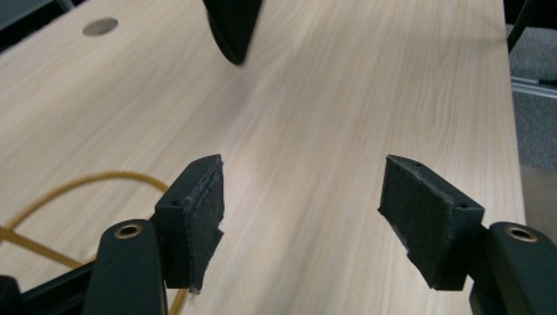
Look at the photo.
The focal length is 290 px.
Give me the range from the camera to the surface at [41, 38]. Give it in metres. No need to be exact. Tell me briefly.
Answer:
Estimated at 0.39 m.
Checking: how far is the surface at [153, 75] from my camera right now in metres? No need to be exact. Answer in a sentence.
Answer:
That's 0.33 m.
What's the depth to the surface at [252, 247] in metres? No need to be exact. Tell me briefly.
Answer:
0.20 m.
distance from camera to the surface at [133, 103] in metres? No need to be exact. Tell me briefly.
Answer:
0.30 m.
Report the depth value at the surface at [384, 116]. Give it in metres. No need to be exact. Answer in a sentence.
Answer:
It's roughly 0.27 m from the lens.
Distance from the surface at [133, 103] to the surface at [371, 286] in metres? No need to be exact. Tell me briefly.
Answer:
Just about 0.28 m.
distance camera the surface at [34, 89]
Give it in metres. No need to be exact. Answer in a sentence.
Answer:
The surface at [34, 89] sits about 0.33 m away.
